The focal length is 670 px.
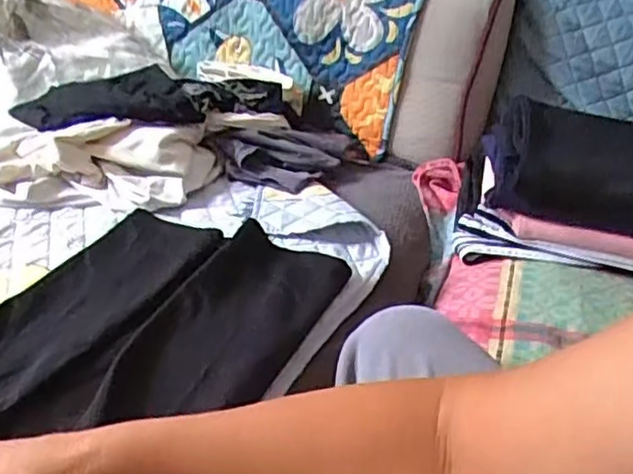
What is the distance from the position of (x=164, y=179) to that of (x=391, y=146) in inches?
14.68

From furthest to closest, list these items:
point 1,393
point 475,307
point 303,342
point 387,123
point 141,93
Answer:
point 387,123
point 141,93
point 475,307
point 303,342
point 1,393

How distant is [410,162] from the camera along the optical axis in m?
1.056

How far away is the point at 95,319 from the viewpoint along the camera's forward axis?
638mm

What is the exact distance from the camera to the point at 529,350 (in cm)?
69.1

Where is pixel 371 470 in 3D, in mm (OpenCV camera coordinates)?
(31, 130, 366)

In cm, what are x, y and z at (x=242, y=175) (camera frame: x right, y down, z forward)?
(-10.1, -8.5, 92.3)

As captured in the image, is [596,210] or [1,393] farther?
[596,210]

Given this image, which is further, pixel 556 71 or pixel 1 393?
pixel 556 71

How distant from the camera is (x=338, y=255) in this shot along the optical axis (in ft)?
2.581

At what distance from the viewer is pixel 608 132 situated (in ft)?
2.815

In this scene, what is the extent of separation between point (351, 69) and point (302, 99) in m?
0.090

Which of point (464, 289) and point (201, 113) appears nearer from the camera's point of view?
point (464, 289)

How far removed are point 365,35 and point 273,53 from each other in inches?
6.13

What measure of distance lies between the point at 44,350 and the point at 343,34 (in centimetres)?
68.0

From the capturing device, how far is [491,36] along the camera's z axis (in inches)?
35.93

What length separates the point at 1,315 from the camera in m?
0.629

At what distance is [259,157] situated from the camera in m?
0.931

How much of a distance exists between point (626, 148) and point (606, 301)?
20.6 cm

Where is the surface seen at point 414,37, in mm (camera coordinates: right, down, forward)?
(144, -292, 982)

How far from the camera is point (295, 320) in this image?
663 millimetres

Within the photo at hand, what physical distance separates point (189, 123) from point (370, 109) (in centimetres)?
27.9

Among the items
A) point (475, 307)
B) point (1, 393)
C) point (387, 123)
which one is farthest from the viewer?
point (387, 123)
